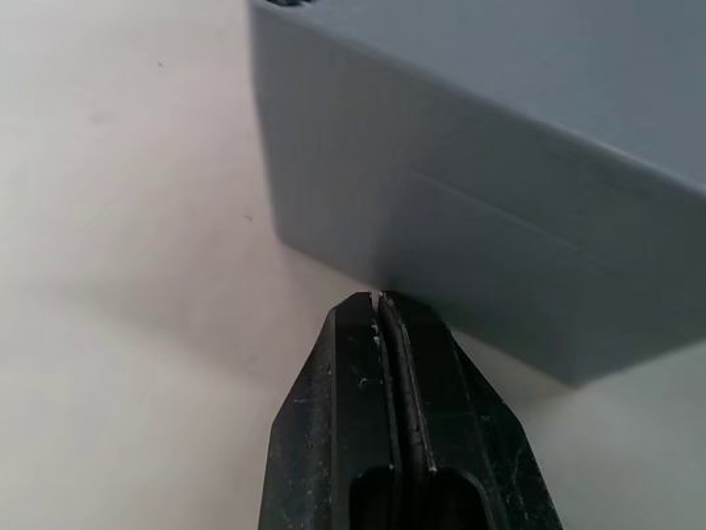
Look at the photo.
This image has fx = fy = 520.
What's the range from the camera to the spot at column 349, row 74?
6 cm.
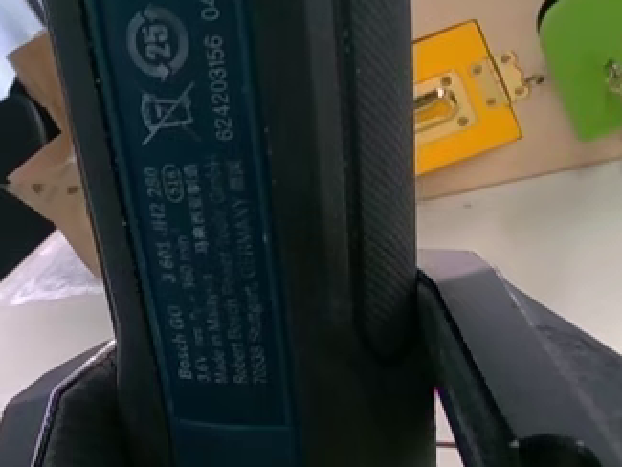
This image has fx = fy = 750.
What's the range from the camera to the spot at column 376, row 184?
7 cm.
